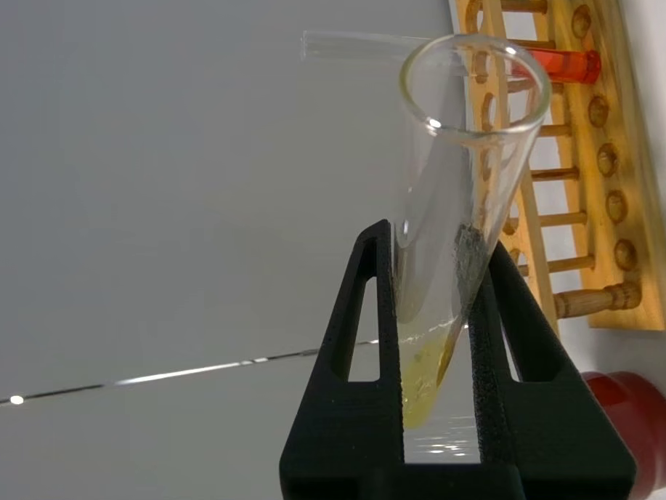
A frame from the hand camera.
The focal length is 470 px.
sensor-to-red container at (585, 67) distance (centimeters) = 28
